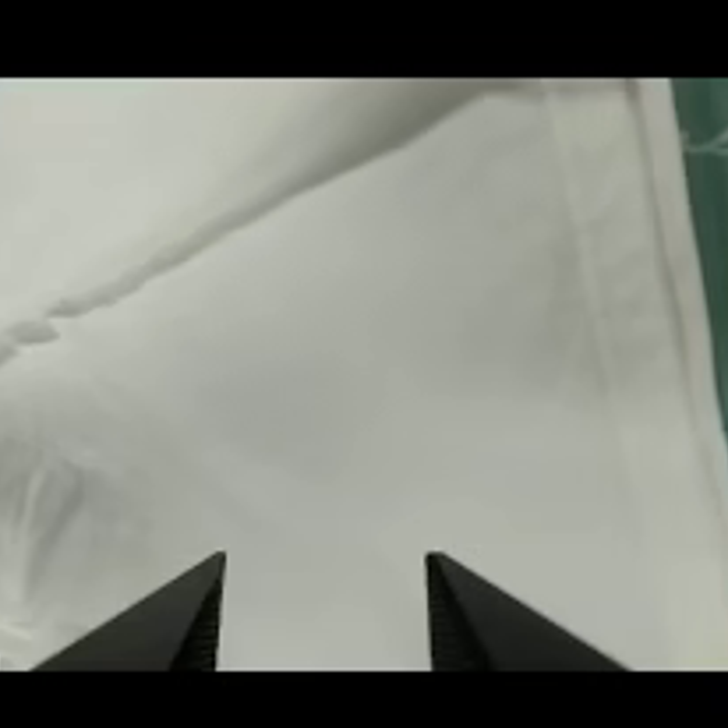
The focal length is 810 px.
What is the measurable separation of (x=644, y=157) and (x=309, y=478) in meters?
0.17

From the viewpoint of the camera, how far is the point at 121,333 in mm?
400

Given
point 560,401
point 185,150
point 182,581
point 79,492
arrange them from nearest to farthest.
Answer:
point 182,581
point 560,401
point 185,150
point 79,492

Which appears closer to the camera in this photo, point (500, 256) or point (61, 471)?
point (500, 256)

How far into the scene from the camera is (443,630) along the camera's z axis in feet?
0.58

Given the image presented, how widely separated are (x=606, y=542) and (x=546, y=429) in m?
0.04

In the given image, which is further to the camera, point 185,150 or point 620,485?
point 185,150

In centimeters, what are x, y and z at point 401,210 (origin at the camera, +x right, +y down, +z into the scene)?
(1.2, -4.9, 26.2)

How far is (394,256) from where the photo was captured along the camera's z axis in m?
0.27

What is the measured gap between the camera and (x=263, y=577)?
0.36 meters

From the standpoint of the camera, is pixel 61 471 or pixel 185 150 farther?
pixel 61 471

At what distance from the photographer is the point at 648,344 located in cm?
21.4

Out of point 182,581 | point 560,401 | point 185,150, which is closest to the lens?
point 182,581

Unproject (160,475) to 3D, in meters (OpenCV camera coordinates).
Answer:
(-0.103, 0.056, 0.403)

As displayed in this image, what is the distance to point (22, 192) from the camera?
0.44 metres

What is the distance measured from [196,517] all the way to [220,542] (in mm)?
20

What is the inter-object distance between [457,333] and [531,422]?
0.04 metres

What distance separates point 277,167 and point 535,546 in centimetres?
16.0

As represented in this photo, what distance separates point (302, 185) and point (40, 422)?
0.933ft

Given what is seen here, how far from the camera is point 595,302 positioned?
22.2 centimetres

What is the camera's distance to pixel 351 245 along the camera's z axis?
11.02 inches

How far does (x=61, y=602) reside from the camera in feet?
1.74

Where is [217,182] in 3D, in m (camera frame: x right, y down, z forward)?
(-0.058, -0.072, 0.324)
